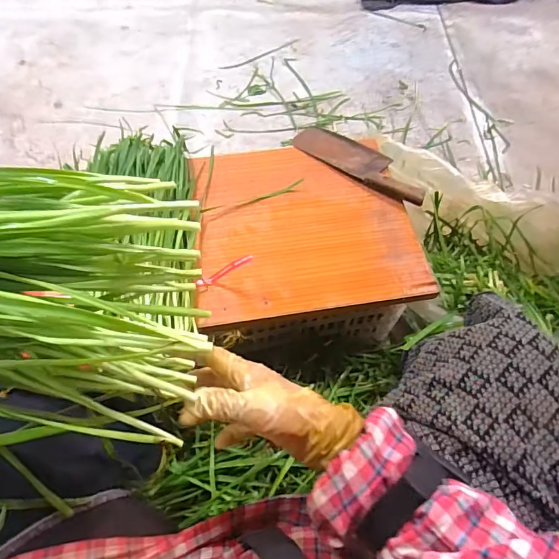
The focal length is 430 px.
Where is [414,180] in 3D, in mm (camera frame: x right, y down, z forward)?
(310, -228, 980)

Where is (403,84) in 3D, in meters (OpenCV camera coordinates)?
(0.444, -0.697, 1.528)

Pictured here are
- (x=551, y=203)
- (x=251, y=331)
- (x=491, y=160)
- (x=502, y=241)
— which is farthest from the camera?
(x=491, y=160)

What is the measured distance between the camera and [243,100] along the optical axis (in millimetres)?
1448

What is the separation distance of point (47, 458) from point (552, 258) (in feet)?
4.179

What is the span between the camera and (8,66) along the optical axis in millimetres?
1482

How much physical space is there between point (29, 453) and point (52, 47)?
5.287 feet

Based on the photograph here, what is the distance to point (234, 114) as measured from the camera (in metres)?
1.403

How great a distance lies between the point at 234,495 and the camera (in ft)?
2.234

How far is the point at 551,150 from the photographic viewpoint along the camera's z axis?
149.4 centimetres

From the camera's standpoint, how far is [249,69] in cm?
153.4

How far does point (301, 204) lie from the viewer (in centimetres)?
76.7

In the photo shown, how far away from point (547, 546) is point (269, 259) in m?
0.511

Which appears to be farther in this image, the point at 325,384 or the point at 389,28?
the point at 389,28

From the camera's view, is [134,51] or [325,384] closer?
[325,384]

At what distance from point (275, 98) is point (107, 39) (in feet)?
2.291

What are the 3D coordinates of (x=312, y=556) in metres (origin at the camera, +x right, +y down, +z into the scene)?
(0.026, 0.217, 0.335)

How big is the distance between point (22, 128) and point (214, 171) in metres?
0.890

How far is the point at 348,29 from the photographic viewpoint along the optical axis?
1.765m

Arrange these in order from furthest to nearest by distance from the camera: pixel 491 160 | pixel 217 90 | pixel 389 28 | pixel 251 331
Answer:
pixel 389 28 → pixel 217 90 → pixel 491 160 → pixel 251 331

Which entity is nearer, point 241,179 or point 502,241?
point 241,179

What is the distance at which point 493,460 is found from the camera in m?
0.386

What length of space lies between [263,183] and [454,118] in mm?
978
